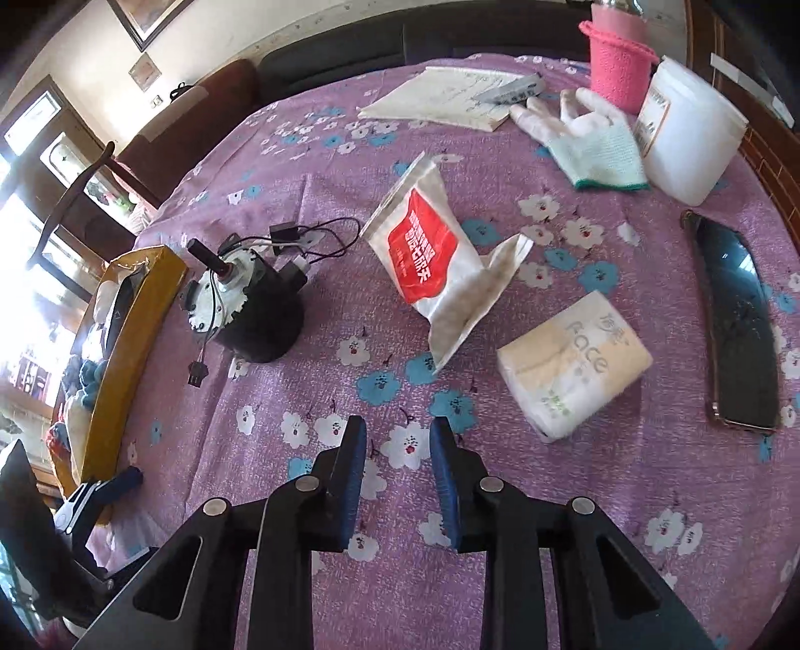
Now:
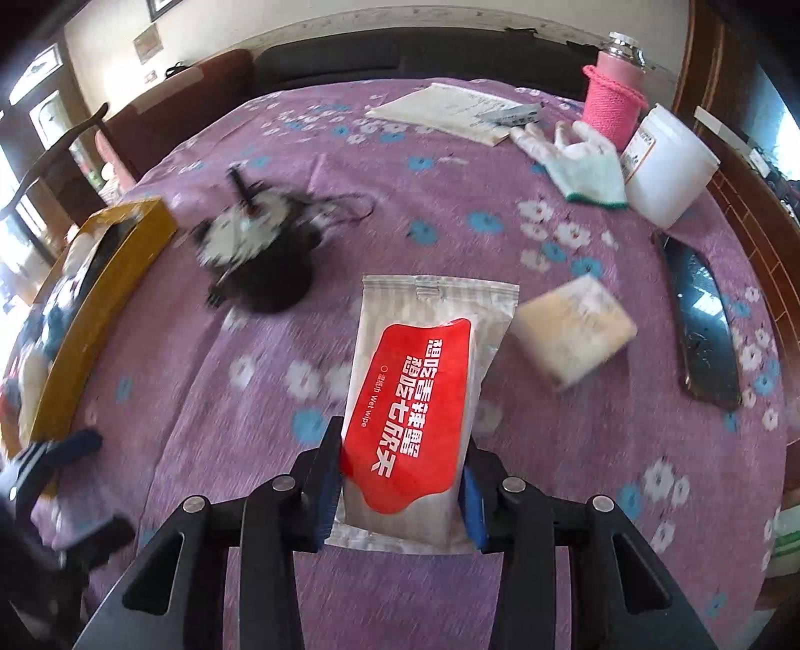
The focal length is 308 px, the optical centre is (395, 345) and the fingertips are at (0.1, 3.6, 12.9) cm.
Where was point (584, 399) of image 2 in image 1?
[582, 445]
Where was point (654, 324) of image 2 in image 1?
[680, 336]
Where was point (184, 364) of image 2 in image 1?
[200, 411]
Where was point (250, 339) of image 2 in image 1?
[250, 388]
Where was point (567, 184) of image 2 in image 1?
[575, 168]
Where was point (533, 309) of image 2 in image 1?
[519, 351]
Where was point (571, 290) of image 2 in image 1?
[572, 316]
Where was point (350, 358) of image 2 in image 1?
[336, 406]
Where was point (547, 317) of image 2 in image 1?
[536, 359]
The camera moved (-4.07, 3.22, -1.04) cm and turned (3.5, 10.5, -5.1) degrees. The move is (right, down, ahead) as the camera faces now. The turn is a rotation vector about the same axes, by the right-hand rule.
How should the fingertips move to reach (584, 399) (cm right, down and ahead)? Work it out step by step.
Match in image 1: (582, 445)
Lens distortion: noticeable, but triangulation still works here
Without the rotation = (582, 445) rotated by (-3.5, -10.5, 5.1) degrees = (506, 470)
Parallax in x = 506 - 584 = -78 px
Pixels from centre = 506 - 395 = 111 px
Depth = (focal length * move right - pixels from centre * move ahead) / parallax = (308 * (-4.07) - 111 * (-1.04)) / (-78) = (-1253.56 - (-115.44)) / (-78) = -1138.12 / (-78) = 14.6 cm
Right of the camera: about 10.5 cm
Down from the camera: about 3.0 cm
From the fingertips = (right, down, depth) - fingertips = (10.5, 3.0, 14.6) - (0.1, 3.6, 12.9) = (10.4, -0.6, 1.7) cm
Between the fingers? no
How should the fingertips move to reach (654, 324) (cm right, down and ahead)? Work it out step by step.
Match in image 1: (680, 336)
Lens distortion: noticeable, but triangulation still works here
Without the rotation = (680, 336) rotated by (-3.5, -10.5, 5.1) degrees = (589, 375)
Parallax in x = 589 - 654 = -65 px
Pixels from centre = 589 - 395 = 194 px
Depth = (focal length * move right - pixels from centre * move ahead) / parallax = (308 * (-4.07) - 194 * (-1.04)) / (-65) = (-1253.56 - (-201.76)) / (-65) = -1051.8 / (-65) = 16.2 cm
Right of the camera: about 18.6 cm
Down from the camera: about -1.5 cm
From the fingertips = (right, down, depth) - fingertips = (18.6, -1.5, 16.2) - (0.1, 3.6, 12.9) = (18.5, -5.1, 3.3) cm
Between the fingers? no
